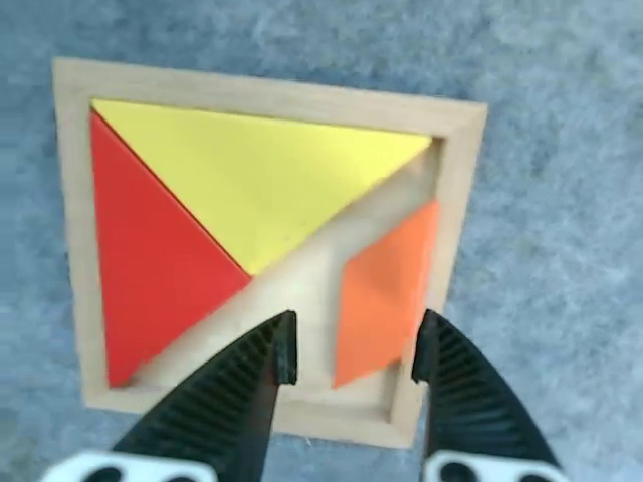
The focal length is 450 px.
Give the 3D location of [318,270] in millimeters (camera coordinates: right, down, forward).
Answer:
(-5, 10, 150)

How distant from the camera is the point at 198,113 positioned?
127 millimetres

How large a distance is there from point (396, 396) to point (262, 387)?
0.08m

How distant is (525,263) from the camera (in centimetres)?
14.6

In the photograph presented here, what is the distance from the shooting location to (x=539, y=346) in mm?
156

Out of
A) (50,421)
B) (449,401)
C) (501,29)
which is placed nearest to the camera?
(449,401)

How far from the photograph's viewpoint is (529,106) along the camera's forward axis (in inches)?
5.12

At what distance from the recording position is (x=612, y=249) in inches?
5.59

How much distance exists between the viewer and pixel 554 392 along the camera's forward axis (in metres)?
0.16

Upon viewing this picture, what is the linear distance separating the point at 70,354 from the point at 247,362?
0.10 m

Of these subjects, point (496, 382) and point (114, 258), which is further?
point (114, 258)

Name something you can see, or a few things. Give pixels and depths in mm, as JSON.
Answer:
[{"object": "red triangle", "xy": [151, 270], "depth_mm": 143}, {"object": "yellow triangle", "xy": [262, 181], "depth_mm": 132}, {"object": "orange parallelogram", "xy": [387, 296], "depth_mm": 144}, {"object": "square wooden tray", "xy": [270, 94], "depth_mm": 126}]

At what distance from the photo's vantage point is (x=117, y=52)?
0.434 feet

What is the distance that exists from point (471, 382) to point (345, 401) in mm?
82

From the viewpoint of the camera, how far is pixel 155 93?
0.13 metres

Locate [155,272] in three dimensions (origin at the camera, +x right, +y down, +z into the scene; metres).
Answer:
(-0.056, 0.010, 0.143)

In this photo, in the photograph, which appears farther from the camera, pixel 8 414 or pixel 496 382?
pixel 8 414

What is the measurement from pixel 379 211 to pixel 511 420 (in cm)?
7.3
